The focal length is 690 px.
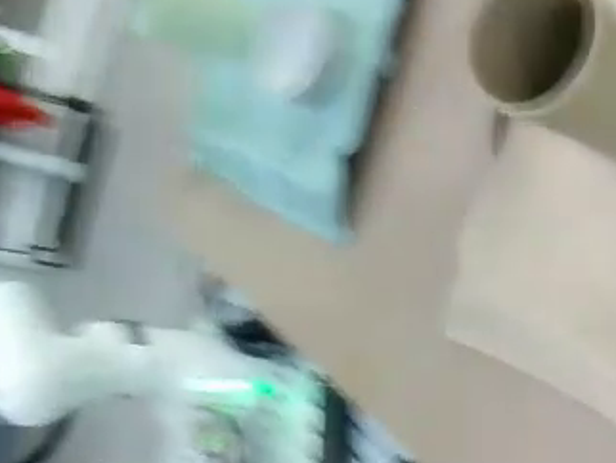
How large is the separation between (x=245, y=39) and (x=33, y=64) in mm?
3742

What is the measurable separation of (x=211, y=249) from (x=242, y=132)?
0.514 feet

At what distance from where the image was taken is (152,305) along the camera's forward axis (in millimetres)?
3069

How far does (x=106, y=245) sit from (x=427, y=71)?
326.3 cm

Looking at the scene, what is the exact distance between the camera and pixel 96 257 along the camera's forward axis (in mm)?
3785

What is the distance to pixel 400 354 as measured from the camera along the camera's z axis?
595mm

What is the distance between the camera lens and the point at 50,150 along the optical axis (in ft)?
13.84

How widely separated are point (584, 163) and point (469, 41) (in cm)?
15.5

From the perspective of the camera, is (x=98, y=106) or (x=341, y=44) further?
(x=98, y=106)

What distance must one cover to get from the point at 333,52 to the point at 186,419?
59.1 centimetres

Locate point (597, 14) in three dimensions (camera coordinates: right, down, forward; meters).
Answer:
(0.141, -0.106, 0.307)

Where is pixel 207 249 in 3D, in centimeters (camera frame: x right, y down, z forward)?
(-13.2, 2.3, 90.9)

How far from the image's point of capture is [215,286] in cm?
109.9

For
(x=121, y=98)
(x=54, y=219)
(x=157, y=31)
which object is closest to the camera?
(x=157, y=31)

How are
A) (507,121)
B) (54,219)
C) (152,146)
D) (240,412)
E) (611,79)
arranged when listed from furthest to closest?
1. (54,219)
2. (152,146)
3. (240,412)
4. (507,121)
5. (611,79)

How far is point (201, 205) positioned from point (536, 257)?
54.8 centimetres

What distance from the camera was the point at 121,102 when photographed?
3.82 meters

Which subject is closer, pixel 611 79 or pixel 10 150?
pixel 611 79

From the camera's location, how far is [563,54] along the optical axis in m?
0.40

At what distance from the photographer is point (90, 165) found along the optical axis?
408.3cm

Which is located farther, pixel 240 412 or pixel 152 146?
pixel 152 146

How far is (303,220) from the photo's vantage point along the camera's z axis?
0.74 m

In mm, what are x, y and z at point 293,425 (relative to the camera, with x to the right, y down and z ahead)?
(-16, 266, 931)
